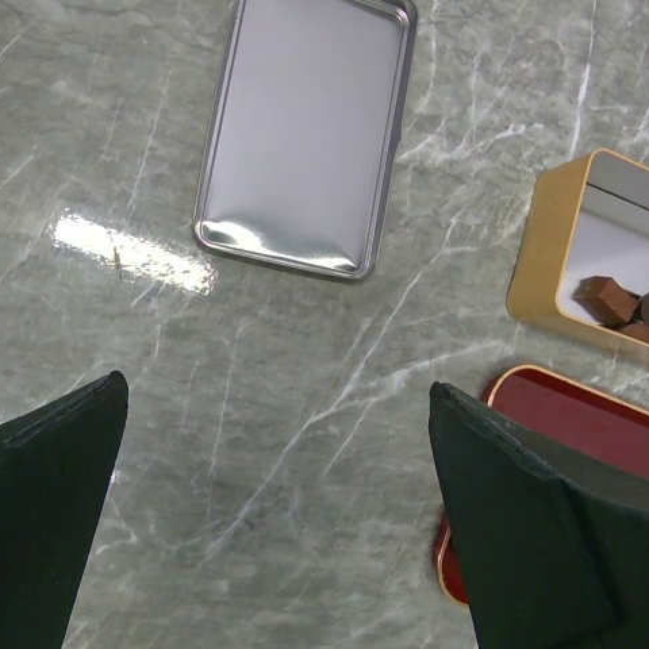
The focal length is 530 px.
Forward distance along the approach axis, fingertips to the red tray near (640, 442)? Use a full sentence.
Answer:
The approach depth from the fingertips to the red tray near (640, 442) is about 11 cm.
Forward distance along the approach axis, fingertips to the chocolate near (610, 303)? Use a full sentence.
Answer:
The approach depth from the fingertips to the chocolate near (610, 303) is about 18 cm.
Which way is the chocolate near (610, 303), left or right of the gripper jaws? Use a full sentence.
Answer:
Relative to the end effector, the chocolate near (610, 303) falls on the right.
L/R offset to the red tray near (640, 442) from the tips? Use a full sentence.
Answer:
The left/right displacement of the red tray near (640, 442) relative to the tool tip is 27 cm to the right.
